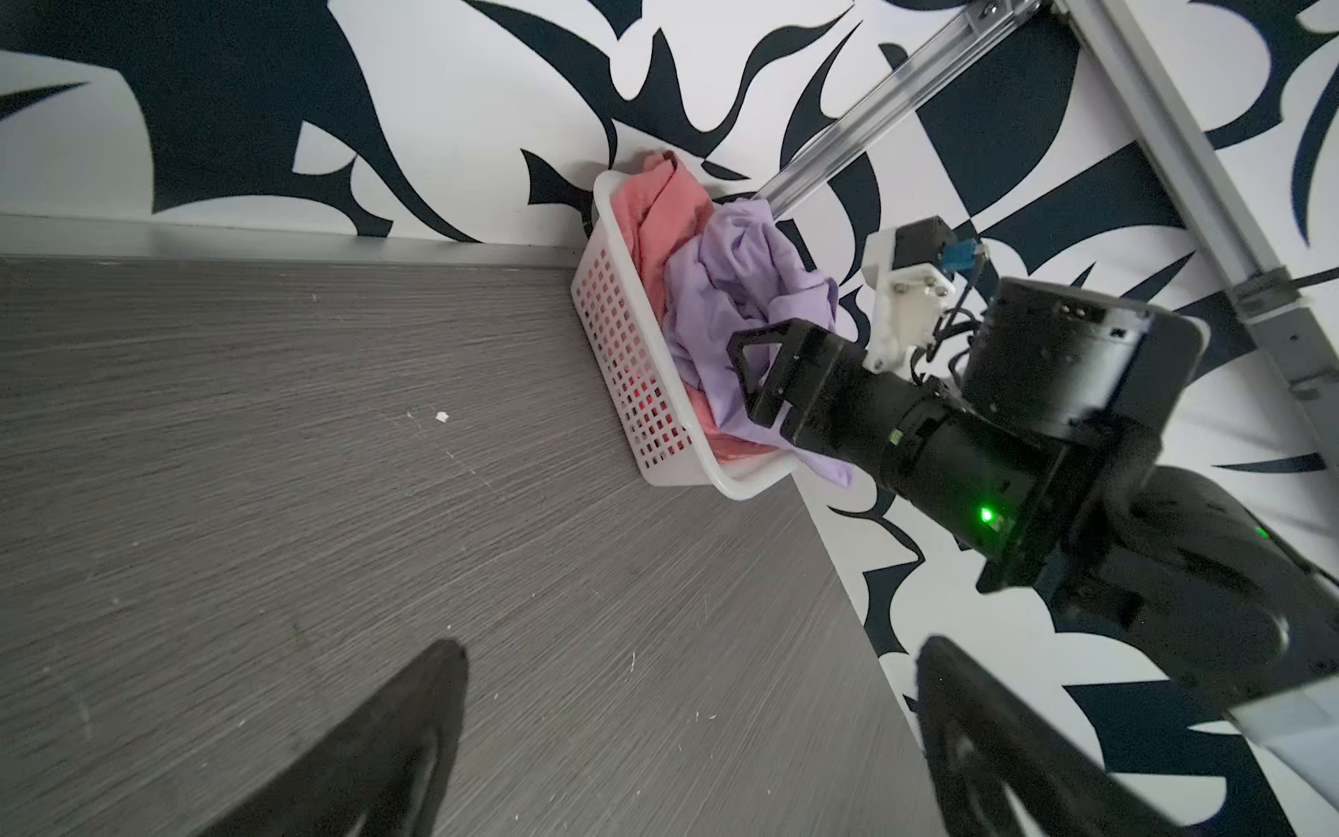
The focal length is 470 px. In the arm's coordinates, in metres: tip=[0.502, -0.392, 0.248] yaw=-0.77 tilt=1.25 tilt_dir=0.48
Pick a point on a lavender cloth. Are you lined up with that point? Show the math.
Lavender cloth: pixel (741, 283)
Spot straight below the gripper: (355, 742)
Gap right in the image ≈ 0.146 m
Gap up in the image ≈ 0.303 m
Image right, in the arm's axes = (cos(yaw), sin(yaw)) = (cos(-0.77), sin(-0.77)) = (0.718, -0.696)
Image up, in the arm's axes = (-sin(yaw), cos(yaw)) = (0.696, 0.718)
Move = gap right × image right + gap up × image up = 0.146 × (0.718, -0.696) + 0.303 × (0.696, 0.718) = (0.316, 0.116) m
New position = tip + move = (0.502, -0.392) + (0.316, 0.116) = (0.818, -0.276) m
Length of the move = √(0.316² + 0.116²) = 0.337 m
Lined up (within 0.02 m)? 0.337 ≥ 0.02, so no
